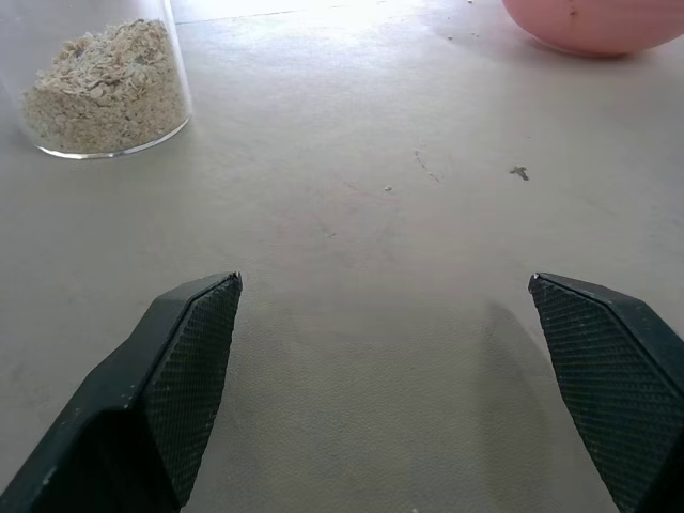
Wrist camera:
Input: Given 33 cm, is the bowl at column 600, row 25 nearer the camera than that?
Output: yes
